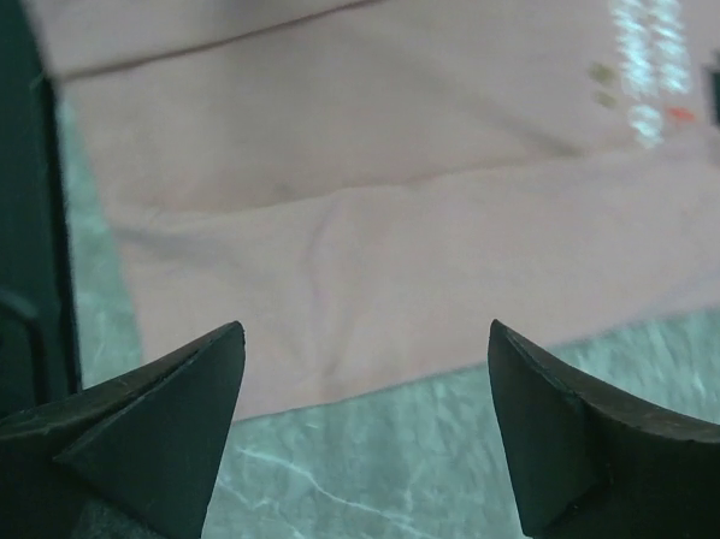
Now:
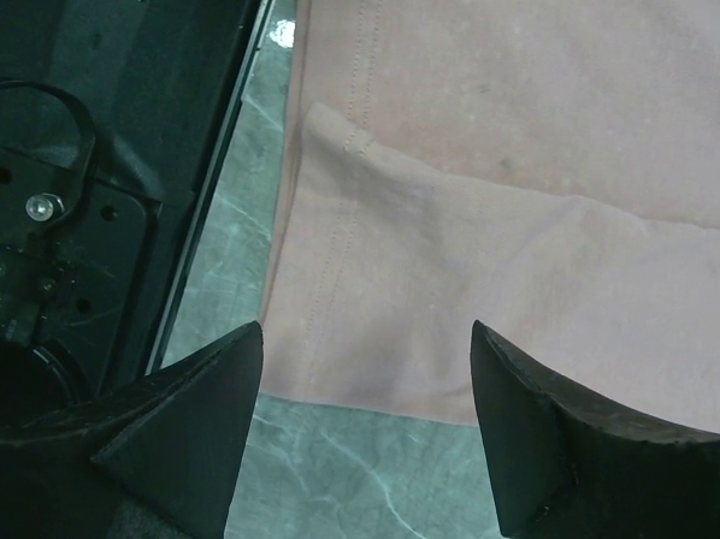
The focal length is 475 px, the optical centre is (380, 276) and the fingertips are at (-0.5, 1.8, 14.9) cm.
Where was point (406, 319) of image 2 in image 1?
[257, 333]
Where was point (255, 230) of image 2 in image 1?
[118, 310]
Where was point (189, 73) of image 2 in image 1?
[18, 216]
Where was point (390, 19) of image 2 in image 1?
[151, 121]
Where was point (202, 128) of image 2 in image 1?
[46, 252]
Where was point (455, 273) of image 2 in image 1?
[271, 284]
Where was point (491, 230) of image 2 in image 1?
[278, 242]
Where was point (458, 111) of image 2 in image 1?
[228, 164]
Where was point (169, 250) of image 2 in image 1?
[58, 351]
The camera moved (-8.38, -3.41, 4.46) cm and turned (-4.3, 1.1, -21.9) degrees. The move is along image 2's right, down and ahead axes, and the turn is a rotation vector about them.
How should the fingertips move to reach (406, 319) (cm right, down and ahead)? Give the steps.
Match in image 1: (257, 333)
Lens distortion: small
Without the rotation = (257, 333) rotated by (4.3, -1.1, 21.9) degrees = (242, 246)
Parallax in x = 242 - 406 = -164 px
Pixels from centre = 242 - 380 = -138 px
Depth = (focal length × move right - pixels from centre × move ahead) / parallax = (475 × (-8.38) - (-138) × 4.46) / (-164) = (-3980.5 - (-615.48)) / (-164) = -3365.02 / (-164) = 20.5 cm
Right of the camera = (x - centre x) × depth / focal length = (406 - 380) × 20.5 / 475 = 1.1 cm
Down from the camera = (y - centre y) × depth / focal length = (319 - 276) × 20.5 / 475 = 1.9 cm
From the fingertips = (right, down, depth) - fingertips = (1.1, 1.9, 20.5) - (-0.5, 1.8, 14.9) = (1.6, 0.1, 5.6) cm
Between the fingers? no
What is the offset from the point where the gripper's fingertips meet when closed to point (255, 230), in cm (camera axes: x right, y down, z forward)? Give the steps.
Match in image 1: (118, 310)
Lens distortion: small
Without the rotation = (118, 310) rotated by (4.3, -1.1, 21.9) degrees = (118, 172)
Parallax in x = 118 - 255 = -137 px
Pixels from centre = 118 - 380 = -262 px
Depth = (focal length × move right - pixels from centre × move ahead) / parallax = (475 × (-8.38) - (-262) × 4.46) / (-137) = (-3980.5 - (-1168.52)) / (-137) = -2811.98 / (-137) = 20.5 cm
Right of the camera = (x - centre x) × depth / focal length = (255 - 380) × 20.5 / 475 = -5.4 cm
Down from the camera = (y - centre y) × depth / focal length = (230 - 276) × 20.5 / 475 = -2.0 cm
From the fingertips = (right, down, depth) - fingertips = (-5.4, -2.0, 20.5) - (-0.5, 1.8, 14.9) = (-4.9, -3.8, 5.6) cm
Between the fingers? no
